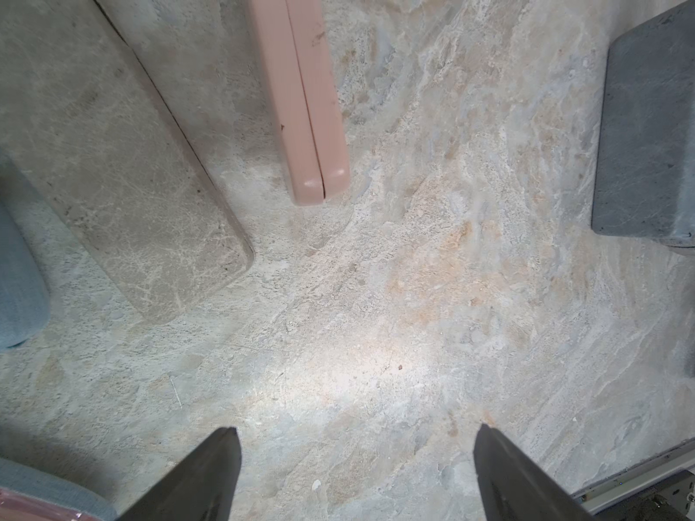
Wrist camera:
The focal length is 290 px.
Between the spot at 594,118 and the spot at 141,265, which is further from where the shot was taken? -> My answer is the spot at 594,118.
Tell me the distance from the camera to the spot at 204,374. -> Depth: 204mm.
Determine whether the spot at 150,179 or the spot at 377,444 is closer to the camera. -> The spot at 150,179 is nearer.
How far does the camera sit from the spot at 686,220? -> Estimated at 214mm.
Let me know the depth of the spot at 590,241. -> 280mm from the camera.
